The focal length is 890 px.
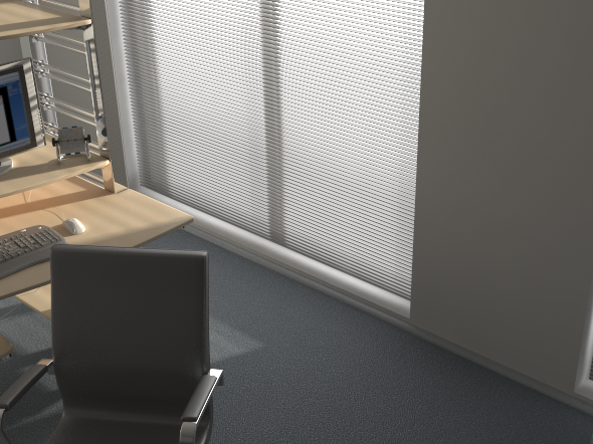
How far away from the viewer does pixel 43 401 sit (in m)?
3.69

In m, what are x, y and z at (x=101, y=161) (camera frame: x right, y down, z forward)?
(-0.80, -0.25, 3.64)

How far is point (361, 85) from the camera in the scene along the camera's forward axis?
3.84 metres

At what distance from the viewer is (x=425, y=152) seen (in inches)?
143

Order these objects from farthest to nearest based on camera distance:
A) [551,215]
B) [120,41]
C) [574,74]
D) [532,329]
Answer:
[120,41]
[532,329]
[551,215]
[574,74]

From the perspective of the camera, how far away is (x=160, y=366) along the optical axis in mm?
2705

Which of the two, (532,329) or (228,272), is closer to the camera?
(532,329)

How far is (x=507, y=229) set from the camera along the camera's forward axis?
351 cm

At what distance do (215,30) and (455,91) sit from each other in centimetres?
140

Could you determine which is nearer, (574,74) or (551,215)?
(574,74)

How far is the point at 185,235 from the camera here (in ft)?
16.1

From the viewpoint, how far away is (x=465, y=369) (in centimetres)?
382

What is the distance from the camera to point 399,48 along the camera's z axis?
3633 mm

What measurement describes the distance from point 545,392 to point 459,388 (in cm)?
34

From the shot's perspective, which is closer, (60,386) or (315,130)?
(60,386)

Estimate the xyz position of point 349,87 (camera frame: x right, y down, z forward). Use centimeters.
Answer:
(23, -58, 388)

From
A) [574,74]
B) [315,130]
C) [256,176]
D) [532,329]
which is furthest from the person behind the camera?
[256,176]

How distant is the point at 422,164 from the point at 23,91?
5.35 ft

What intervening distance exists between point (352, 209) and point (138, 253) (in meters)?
1.65

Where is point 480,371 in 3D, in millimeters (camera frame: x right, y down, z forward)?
(785, 635, 3802)

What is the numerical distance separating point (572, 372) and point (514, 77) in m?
1.21

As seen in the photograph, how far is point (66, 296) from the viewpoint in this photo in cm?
271

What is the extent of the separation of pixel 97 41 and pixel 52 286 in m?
1.15
